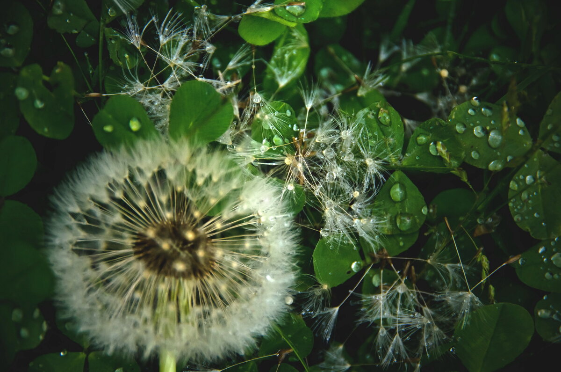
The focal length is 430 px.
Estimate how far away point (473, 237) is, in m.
0.090
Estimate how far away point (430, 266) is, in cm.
8.9
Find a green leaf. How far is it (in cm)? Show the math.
Location: (488, 134)
Opposite edges: (452, 111), (521, 155)
Size in pixels = sqrt((521 - 452)**2 + (155 - 111)**2) = 82 px
Real size ~ 1.6 cm
Distance from the camera = focal length * real size / size in pixels = 430 * 1.6 / 82 = 8.4 cm
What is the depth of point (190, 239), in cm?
7.6
